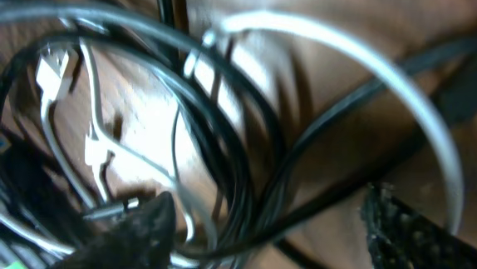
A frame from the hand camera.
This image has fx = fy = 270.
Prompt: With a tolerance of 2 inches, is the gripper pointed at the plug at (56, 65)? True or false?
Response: false

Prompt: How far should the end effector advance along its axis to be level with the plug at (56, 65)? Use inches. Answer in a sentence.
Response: To be level with the plug at (56, 65), the gripper must still advance 1.6 inches.

